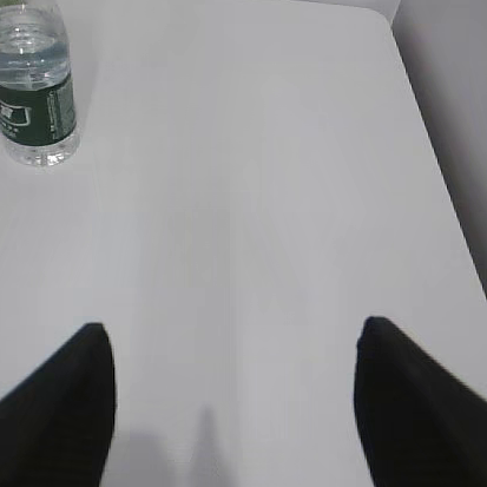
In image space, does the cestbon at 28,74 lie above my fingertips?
Yes.

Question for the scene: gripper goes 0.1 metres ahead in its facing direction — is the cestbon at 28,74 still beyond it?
yes

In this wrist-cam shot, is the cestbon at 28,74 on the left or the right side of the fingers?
Looks like left.

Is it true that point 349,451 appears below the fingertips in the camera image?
Yes.

